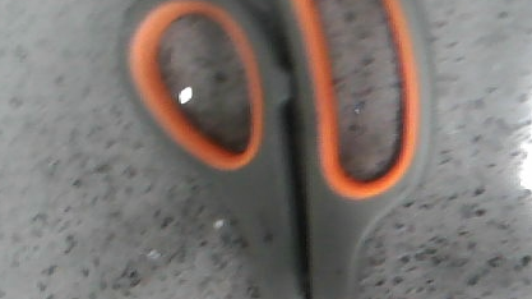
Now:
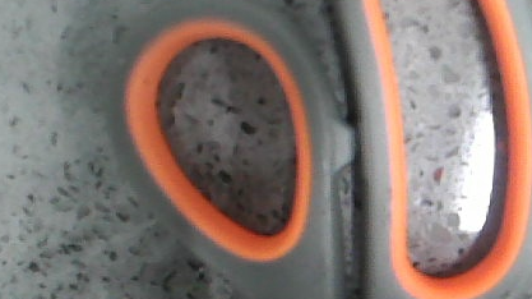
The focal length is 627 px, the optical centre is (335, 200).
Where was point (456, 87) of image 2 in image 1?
[366, 42]
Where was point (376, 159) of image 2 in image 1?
[308, 94]
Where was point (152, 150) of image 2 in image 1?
[152, 94]
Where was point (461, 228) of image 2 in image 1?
[379, 145]
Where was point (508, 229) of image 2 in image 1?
[405, 142]
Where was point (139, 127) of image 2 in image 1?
[143, 78]
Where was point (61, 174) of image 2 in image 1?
[93, 116]
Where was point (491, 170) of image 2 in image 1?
[397, 101]
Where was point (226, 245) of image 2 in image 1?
[207, 161]
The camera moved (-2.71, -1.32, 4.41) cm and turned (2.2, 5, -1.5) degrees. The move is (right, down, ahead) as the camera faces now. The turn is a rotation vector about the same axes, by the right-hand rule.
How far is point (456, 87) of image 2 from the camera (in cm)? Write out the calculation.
Same point in image 1: (366, 42)
Lens distortion: small
Corrected for the turn = (366, 42) rotated by (-2.2, -5, 1.5) degrees = (315, 68)
Parallax in x = 315 - 456 = -141 px
Pixels from centre = 315 - 335 = -20 px
Depth = (focal length * move right - pixels from centre * move ahead) / parallax = (627 * (-2.71) - (-20) * 4.41) / (-141) = (-1699.17 - (-88.2)) / (-141) = -1610.97 / (-141) = 11.4 cm
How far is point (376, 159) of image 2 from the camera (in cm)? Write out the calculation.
Same point in image 1: (308, 94)
Lens distortion: small
Corrected for the turn = (308, 94) rotated by (-2.2, -5, 1.5) degrees = (256, 117)
Parallax in x = 256 - 376 = -120 px
Pixels from centre = 256 - 335 = -79 px
Depth = (focal length * move right - pixels from centre * move ahead) / parallax = (627 * (-2.71) - (-79) * 4.41) / (-120) = (-1699.17 - (-348.39)) / (-120) = -1350.78 / (-120) = 11.3 cm
